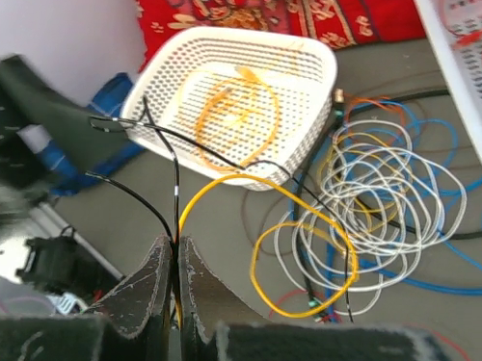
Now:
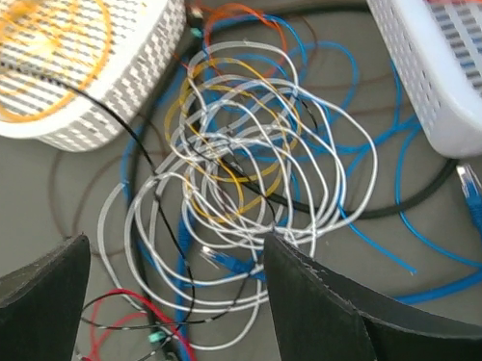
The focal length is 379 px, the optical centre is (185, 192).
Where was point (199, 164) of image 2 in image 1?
[341, 200]
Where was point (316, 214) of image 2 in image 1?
[422, 234]
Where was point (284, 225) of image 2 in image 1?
[399, 241]
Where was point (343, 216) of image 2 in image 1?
[441, 236]
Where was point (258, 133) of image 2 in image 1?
[381, 181]
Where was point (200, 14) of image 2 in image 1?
[342, 100]
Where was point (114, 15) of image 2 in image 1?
[280, 101]
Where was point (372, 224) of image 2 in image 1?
[463, 243]
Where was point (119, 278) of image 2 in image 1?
[288, 269]
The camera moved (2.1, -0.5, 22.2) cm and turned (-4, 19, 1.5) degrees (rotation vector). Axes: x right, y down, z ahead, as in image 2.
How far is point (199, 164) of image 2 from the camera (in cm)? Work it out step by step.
Match in image 1: (341, 200)
Lens distortion: small
Corrected for the turn = (341, 200) rotated by (4, -19, -1.5) degrees = (207, 171)
Disparity in x = 207 − 199 = 8 px, too small to triangulate
Depth by eye ≈ 31.4 cm
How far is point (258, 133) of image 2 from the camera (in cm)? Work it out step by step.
Match in image 1: (381, 181)
Lens distortion: small
Corrected for the turn = (381, 181) rotated by (4, -19, -1.5) degrees = (240, 154)
Disparity in y = 154 − 133 = 21 px
Pixels from centre = 154 − 192 = -38 px
Depth = (focal length × move down − pixels from centre × move ahead) ÷ disparity = (379 × (-0.5) − (-38) × 22.2) ÷ 21 = (-189.5 − (-843.6)) ÷ 21 = 654.1 ÷ 21 = 31.1 cm
